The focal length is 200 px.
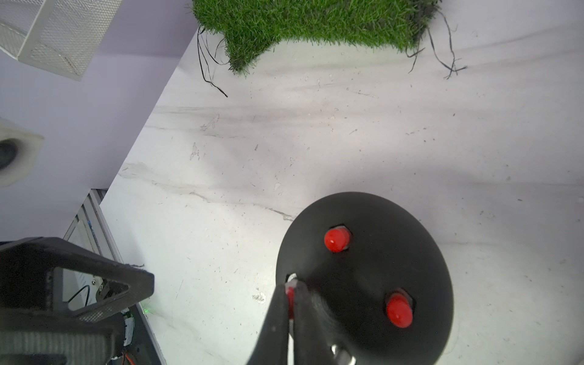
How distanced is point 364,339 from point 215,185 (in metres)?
0.271

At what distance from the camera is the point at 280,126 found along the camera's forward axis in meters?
0.285

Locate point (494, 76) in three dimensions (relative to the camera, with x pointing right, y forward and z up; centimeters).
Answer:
(19.3, 19.1, 8.9)

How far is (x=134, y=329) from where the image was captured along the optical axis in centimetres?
32.4

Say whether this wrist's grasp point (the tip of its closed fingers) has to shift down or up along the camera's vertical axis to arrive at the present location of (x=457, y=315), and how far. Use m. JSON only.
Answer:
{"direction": "down", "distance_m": 0.058}

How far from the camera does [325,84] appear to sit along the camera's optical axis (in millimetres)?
266

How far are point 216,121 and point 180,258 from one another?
212 mm

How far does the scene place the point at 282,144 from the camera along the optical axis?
278mm

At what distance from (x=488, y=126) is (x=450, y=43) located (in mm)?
91

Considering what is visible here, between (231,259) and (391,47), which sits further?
(231,259)

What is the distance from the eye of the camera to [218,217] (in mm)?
303

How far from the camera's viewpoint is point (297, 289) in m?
0.088

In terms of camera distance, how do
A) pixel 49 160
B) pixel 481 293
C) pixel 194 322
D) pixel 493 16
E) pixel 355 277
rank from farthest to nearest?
pixel 49 160 > pixel 194 322 > pixel 493 16 > pixel 481 293 > pixel 355 277

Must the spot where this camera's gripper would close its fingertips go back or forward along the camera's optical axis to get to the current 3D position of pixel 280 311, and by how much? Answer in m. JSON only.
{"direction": "back", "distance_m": 0.021}

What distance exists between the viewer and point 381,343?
3.96 inches

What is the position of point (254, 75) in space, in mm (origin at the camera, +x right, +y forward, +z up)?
(-53, 324, 151)

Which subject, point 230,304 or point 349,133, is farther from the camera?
point 230,304

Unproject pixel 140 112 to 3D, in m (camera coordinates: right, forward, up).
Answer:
(-0.335, 0.465, 0.139)

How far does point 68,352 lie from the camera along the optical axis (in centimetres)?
9.1

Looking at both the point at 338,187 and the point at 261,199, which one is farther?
the point at 261,199

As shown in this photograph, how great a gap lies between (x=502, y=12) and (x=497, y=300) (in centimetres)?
24.6

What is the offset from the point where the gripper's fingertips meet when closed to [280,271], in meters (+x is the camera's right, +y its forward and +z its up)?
(-0.006, 0.043, -0.008)

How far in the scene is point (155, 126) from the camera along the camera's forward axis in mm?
418

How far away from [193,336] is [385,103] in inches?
14.76

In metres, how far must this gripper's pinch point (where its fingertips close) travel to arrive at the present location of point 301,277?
0.029

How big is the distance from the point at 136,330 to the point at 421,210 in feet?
1.427

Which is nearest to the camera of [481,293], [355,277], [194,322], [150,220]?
[355,277]
